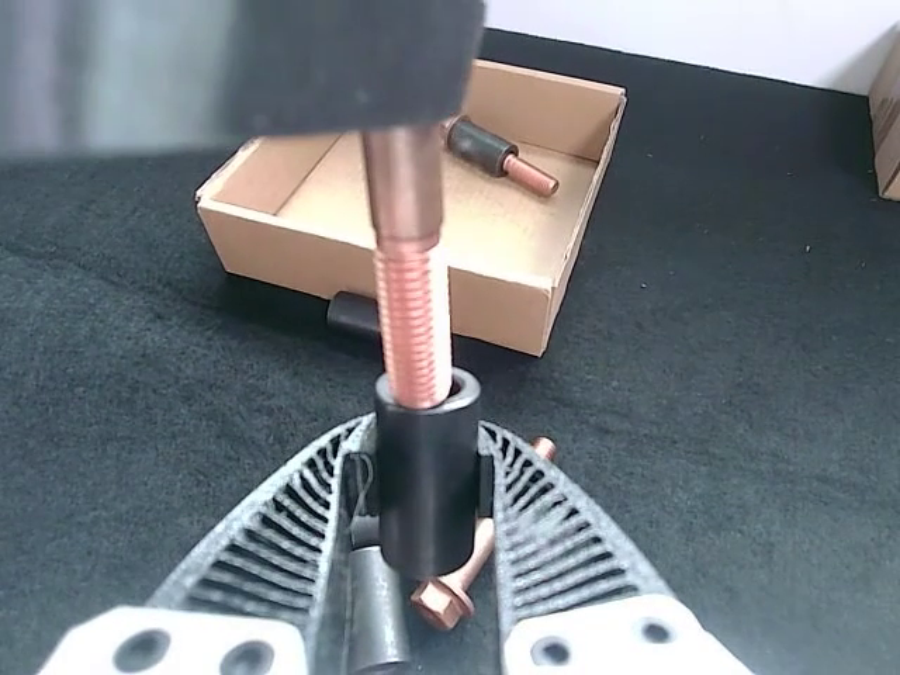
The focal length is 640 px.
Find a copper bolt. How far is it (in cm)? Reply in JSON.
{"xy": [523, 172], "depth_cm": 34.0}
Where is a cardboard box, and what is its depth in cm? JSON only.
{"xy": [516, 249], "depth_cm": 31.7}
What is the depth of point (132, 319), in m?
0.301
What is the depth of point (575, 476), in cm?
24.0
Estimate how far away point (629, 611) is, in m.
0.079
